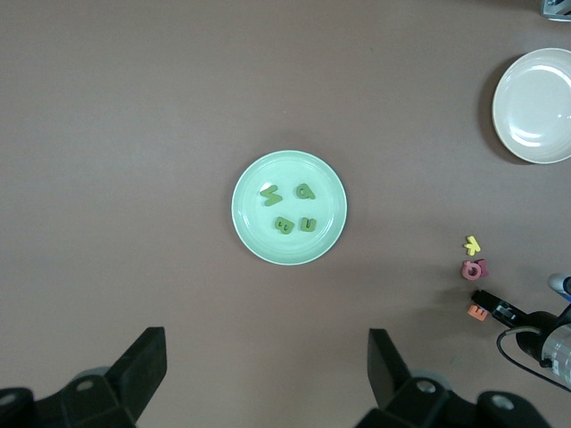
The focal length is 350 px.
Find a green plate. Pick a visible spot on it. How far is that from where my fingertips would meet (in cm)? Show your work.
Where the fingertips would meet: at (266, 348), depth ≈ 16.4 cm
Green plate: at (245, 223), depth ≈ 61.3 cm
Ahead = object depth - fingertip depth = 61.3 - 16.4 = 44.9 cm
Right of the fingertips ≈ -6.5 cm
Down from the fingertips ≈ -5.2 cm
Straight-line distance = sqrt(ahead^2 + right^2 + down^2) = sqrt(44.9^2 + (-6.5)^2 + (-5.2)^2) = 45.7 cm
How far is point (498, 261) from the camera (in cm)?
65.4
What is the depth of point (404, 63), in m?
0.610
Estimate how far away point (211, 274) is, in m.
0.631
